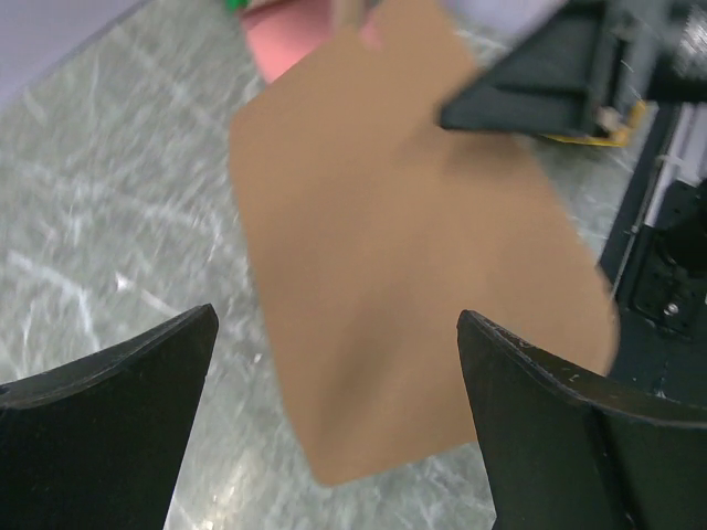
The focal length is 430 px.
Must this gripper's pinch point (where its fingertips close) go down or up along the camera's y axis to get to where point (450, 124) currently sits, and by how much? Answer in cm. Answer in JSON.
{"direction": "up", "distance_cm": 9.7}

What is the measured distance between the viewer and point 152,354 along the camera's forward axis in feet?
0.342

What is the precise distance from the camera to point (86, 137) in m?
0.512

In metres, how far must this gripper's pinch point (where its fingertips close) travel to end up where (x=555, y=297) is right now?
0.147

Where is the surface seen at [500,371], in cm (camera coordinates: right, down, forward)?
(3.7, 2.6, 10.7)

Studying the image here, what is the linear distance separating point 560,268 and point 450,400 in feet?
0.328

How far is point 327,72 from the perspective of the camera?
1.251 feet

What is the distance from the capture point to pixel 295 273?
35.2 centimetres

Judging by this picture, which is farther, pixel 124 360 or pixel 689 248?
pixel 689 248

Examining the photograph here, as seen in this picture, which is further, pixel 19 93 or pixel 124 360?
pixel 19 93

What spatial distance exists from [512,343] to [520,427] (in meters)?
0.022

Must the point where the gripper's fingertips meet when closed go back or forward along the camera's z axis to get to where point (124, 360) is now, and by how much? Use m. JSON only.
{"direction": "back", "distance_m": 0.054}

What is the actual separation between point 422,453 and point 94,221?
1.356ft

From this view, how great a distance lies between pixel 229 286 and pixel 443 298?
0.821 ft

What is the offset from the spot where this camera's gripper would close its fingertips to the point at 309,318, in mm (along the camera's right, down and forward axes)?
(-27, 22, 186)

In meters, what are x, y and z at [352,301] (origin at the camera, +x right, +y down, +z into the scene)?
(0.001, 0.025, 0.313)

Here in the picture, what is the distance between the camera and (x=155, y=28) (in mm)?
600

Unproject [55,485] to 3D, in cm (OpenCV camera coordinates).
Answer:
(-5.0, 3.7, 7.2)

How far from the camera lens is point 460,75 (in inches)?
11.99

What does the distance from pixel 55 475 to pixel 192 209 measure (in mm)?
438

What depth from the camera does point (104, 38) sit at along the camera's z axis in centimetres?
58.5

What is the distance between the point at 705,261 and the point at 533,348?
472mm

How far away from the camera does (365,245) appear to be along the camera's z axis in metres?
0.315

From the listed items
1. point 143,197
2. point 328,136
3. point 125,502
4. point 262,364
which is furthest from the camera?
point 143,197

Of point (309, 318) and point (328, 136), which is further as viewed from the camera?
point (328, 136)

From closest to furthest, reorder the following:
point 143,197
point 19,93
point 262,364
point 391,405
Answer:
point 391,405 → point 262,364 → point 143,197 → point 19,93

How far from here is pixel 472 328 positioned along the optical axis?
135mm
